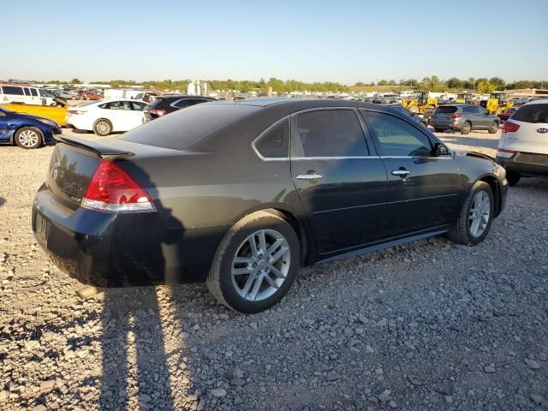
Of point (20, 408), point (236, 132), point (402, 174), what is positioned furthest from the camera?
point (402, 174)

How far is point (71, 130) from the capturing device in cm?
1689

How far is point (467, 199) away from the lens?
4.55 meters

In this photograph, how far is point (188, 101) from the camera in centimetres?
1364

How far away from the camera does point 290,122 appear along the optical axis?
10.9 ft

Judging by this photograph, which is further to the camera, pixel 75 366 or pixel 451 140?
pixel 451 140

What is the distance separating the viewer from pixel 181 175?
2691 mm

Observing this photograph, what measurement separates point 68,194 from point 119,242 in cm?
61

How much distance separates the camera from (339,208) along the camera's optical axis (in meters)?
3.39

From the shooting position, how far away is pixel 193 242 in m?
2.72

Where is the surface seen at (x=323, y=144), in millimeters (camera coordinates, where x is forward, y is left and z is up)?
(3445, -403, 501)

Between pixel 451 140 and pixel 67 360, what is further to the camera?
pixel 451 140

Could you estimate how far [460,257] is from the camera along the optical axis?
174 inches

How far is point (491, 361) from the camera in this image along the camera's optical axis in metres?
2.66

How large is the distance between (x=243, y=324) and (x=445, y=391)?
4.46 feet

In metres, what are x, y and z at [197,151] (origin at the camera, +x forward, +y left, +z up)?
(2.87, 0.52, 0.37)

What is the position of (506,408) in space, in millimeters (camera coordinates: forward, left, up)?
(2275, -1256, -1094)

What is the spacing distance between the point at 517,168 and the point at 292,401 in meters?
6.80

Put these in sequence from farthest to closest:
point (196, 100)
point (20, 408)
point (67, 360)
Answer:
point (196, 100) → point (67, 360) → point (20, 408)

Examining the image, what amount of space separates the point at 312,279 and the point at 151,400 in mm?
1851

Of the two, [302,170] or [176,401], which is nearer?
[176,401]

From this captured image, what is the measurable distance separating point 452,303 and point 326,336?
1.20 m

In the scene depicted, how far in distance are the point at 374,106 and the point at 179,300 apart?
2.49 metres
